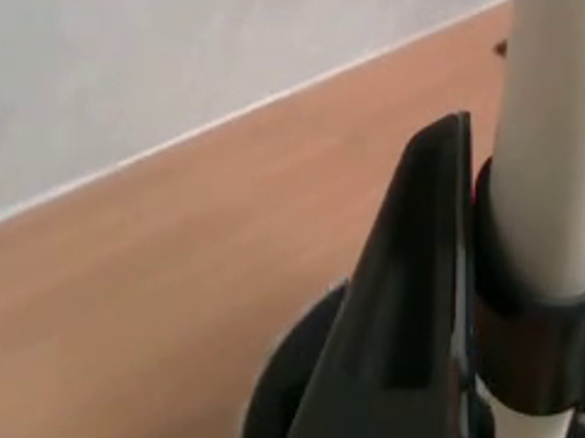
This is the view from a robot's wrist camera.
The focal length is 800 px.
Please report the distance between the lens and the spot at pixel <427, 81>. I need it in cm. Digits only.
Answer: 68.1
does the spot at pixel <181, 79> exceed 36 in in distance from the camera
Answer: No
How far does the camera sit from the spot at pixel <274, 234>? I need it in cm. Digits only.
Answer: 56.7
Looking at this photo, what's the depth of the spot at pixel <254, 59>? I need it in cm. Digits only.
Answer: 67.8
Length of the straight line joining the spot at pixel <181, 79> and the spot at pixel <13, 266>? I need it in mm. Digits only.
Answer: 189
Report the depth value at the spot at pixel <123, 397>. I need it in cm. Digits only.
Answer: 47.3
